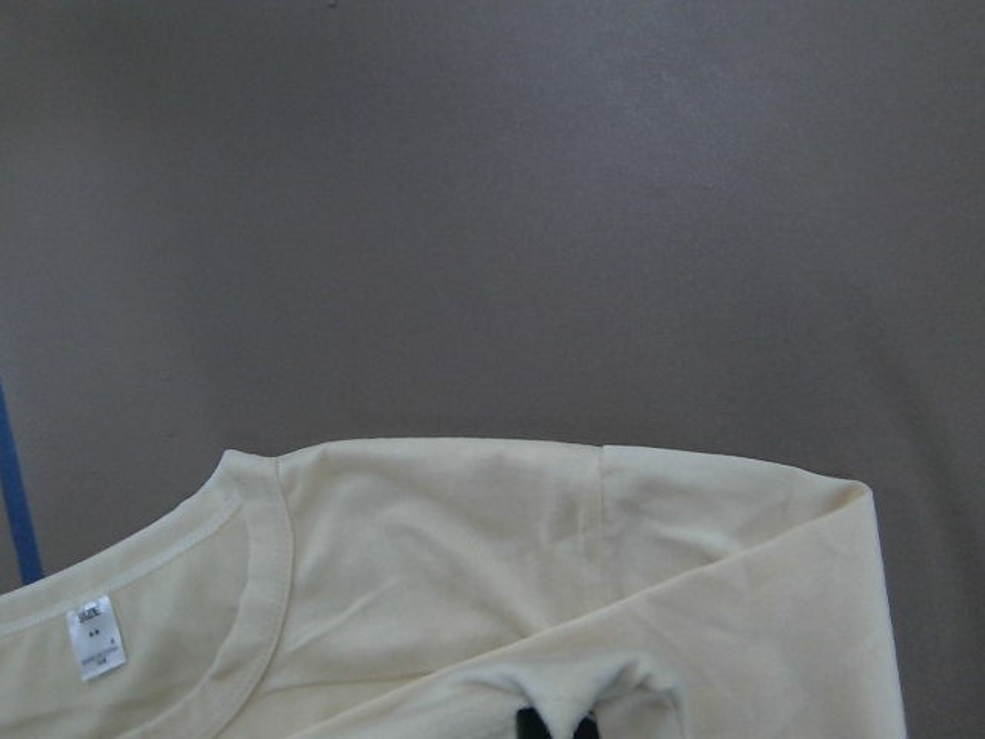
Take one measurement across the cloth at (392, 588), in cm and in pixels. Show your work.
Actual size ≈ 30.8 cm
Endpoints: (20, 588), (884, 588)
Apparent size = 884 − 20 = 864 px
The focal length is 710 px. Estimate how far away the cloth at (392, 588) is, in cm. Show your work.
Depth = focal length × actual size ÷ apparent size = 710 × 30.8 ÷ 864 = 25.3 cm
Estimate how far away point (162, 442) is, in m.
0.27
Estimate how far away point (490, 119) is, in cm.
25.7
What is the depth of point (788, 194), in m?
0.23
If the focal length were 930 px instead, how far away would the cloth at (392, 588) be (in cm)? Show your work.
Depth = focal length × actual size ÷ apparent size = 930 × 30.8 ÷ 864 = 33.2 cm
